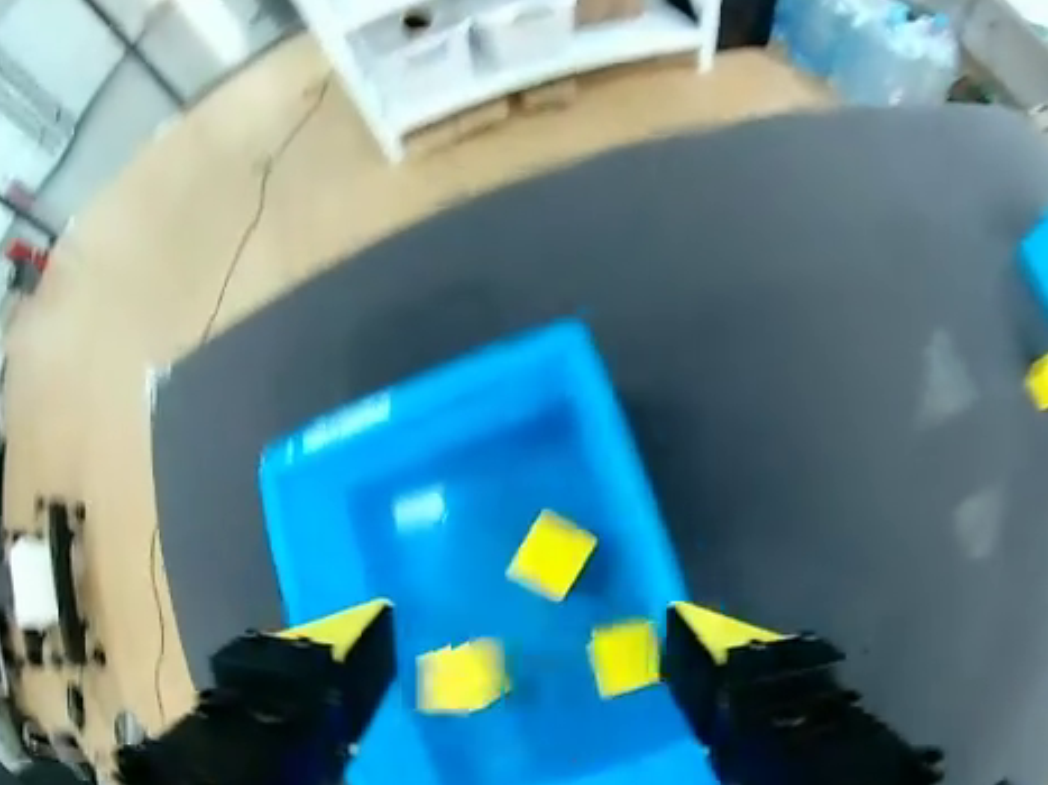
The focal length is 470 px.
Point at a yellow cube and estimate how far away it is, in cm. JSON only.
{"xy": [553, 555], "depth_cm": 23.0}
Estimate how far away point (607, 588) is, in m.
0.238
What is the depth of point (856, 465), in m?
0.231
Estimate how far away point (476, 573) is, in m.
0.251
